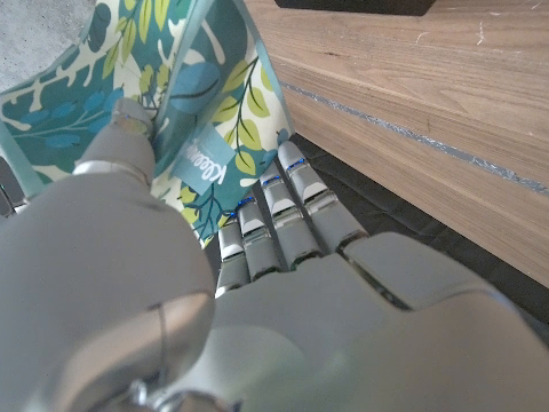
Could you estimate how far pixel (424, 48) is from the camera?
11.0 in
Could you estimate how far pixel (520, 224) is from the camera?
14.9 in
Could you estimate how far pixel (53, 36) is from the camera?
26.2 in
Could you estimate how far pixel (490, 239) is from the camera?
18.7 in
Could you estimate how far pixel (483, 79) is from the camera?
10.1 in
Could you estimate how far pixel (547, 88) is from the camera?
8.8 in
